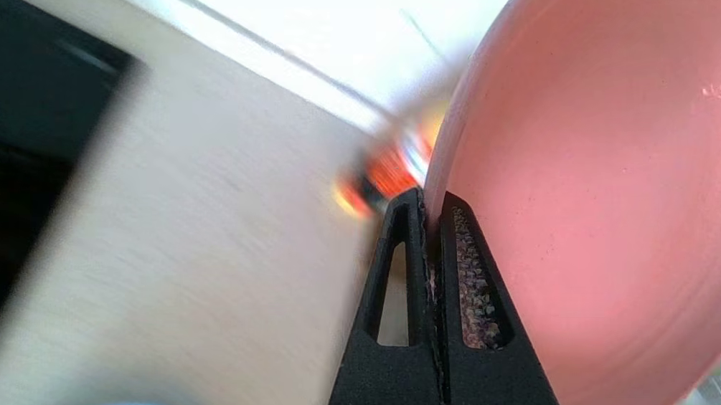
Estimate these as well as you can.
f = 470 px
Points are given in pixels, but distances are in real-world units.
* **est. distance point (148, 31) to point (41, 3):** 3.6 inches
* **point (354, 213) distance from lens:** 21.4 inches
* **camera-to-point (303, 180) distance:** 21.0 inches
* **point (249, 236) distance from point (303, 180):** 3.7 inches
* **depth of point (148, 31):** 19.9 inches
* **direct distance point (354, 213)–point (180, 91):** 8.9 inches
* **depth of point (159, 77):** 19.5 inches
